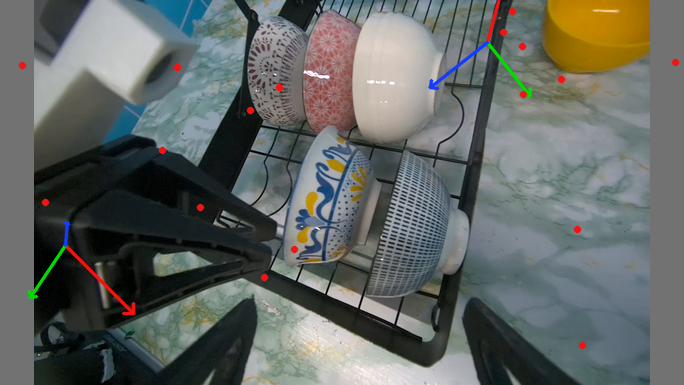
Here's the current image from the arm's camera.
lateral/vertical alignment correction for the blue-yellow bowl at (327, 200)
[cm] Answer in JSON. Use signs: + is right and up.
{"right_cm": -1.9, "up_cm": 1.5}

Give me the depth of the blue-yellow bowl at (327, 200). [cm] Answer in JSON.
{"value_cm": 14.7}

